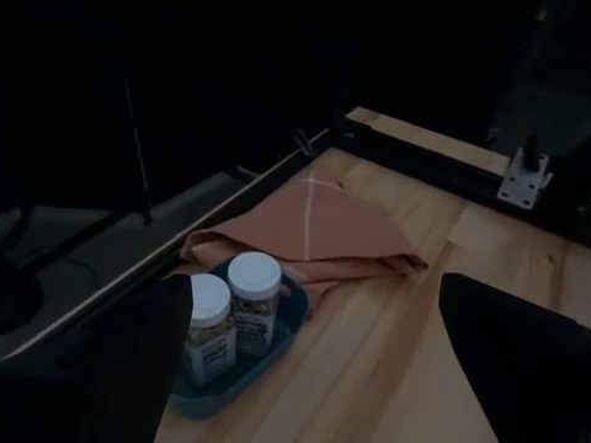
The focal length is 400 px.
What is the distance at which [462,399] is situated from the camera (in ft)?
1.254

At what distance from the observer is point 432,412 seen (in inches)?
14.53

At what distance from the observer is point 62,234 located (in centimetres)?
168.5

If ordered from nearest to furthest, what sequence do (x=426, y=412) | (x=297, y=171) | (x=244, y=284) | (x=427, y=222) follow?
1. (x=244, y=284)
2. (x=426, y=412)
3. (x=427, y=222)
4. (x=297, y=171)

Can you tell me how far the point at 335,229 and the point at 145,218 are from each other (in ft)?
4.868

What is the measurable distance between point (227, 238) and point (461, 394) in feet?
0.978

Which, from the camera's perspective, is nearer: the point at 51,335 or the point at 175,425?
the point at 175,425

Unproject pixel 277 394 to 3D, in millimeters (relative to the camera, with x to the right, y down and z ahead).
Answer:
(-17, 161, 369)

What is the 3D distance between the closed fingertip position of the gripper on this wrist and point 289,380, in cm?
30.1

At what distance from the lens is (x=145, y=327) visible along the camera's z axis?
0.246ft

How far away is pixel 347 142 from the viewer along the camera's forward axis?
0.736 meters

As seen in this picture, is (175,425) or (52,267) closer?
(175,425)

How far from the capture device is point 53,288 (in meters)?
1.463

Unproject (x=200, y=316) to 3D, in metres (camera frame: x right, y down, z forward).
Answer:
(-0.072, 0.072, 0.298)

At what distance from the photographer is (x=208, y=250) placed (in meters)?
0.462

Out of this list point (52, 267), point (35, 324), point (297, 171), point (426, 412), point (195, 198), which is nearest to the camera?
point (426, 412)

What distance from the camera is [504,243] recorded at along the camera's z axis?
56.7 cm

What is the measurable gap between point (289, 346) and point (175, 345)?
1.050 feet

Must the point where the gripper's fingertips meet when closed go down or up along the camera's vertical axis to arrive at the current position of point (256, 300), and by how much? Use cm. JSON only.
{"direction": "down", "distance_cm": 4.6}

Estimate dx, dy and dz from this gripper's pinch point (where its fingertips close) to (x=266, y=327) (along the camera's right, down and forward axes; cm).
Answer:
(-3.2, 7.4, 24.2)

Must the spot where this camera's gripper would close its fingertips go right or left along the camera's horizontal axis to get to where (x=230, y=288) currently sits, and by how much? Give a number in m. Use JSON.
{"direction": "left", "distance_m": 0.061}

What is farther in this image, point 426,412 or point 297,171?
point 297,171

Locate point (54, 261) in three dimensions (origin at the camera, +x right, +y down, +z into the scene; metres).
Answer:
(-0.970, 0.161, 1.565)

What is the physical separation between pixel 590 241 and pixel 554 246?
5.7 cm

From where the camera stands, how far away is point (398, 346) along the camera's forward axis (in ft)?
1.383

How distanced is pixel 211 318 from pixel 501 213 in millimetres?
506

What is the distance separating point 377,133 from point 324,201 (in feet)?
0.892
